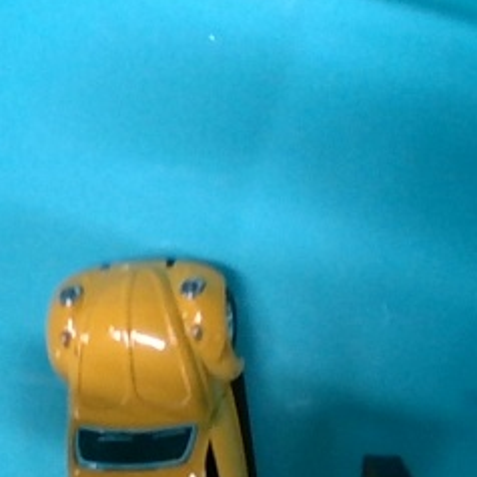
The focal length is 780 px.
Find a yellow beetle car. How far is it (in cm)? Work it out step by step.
Location: (155, 469)
Endpoints: (70, 463), (248, 438)
Apparent size = √((248 - 70)² + (463 - 438)²) = 180 px
True size ≈ 4.5 cm
Depth = focal length × true size / apparent size = 780 × 4.5 / 180 = 19.5 cm
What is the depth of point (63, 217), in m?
0.212
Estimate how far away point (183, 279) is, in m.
0.195
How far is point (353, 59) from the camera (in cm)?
18.7
